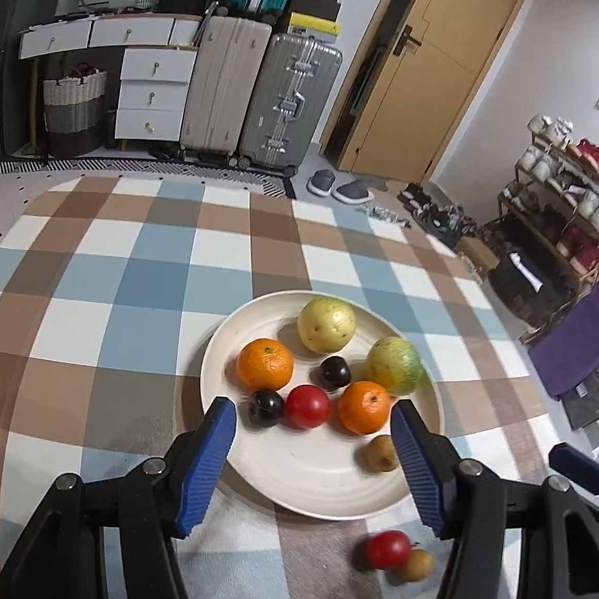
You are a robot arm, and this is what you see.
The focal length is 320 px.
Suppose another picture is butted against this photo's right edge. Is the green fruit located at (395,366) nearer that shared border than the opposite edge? yes
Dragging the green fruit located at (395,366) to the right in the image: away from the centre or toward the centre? away from the centre
